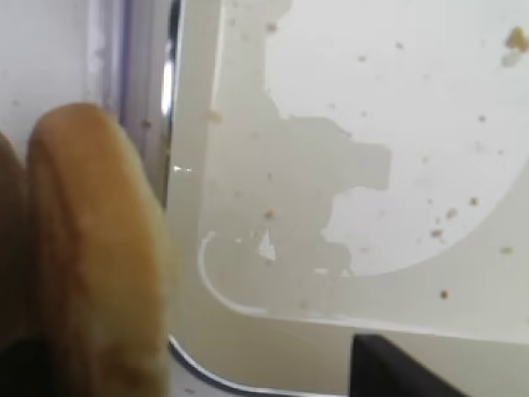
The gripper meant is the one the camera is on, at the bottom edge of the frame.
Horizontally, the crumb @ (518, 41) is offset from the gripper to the right.
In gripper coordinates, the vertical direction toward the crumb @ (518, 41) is up.
